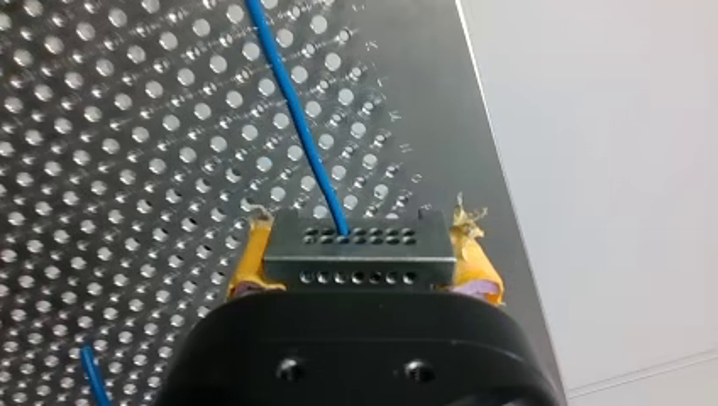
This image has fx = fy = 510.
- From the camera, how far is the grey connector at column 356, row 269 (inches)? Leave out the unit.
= 4.4
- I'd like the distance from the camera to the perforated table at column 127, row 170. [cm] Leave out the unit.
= 30.7
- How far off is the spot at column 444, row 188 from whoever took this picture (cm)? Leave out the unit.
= 30.8
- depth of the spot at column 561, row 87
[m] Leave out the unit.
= 0.292
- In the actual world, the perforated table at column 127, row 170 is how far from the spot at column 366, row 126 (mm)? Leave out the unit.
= 146
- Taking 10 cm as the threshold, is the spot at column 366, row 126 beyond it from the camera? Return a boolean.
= true
